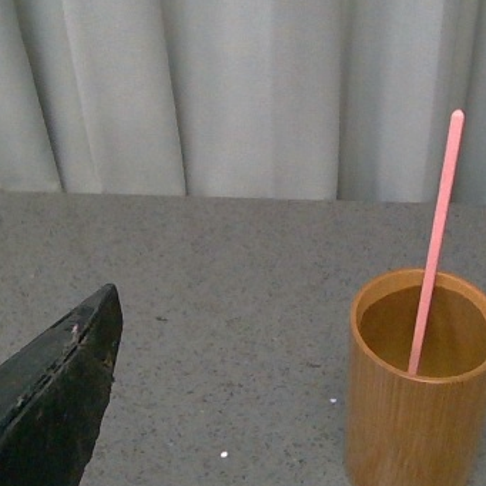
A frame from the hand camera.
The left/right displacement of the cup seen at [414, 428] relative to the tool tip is 52 mm to the right.
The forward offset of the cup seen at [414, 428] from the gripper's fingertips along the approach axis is 108 mm.
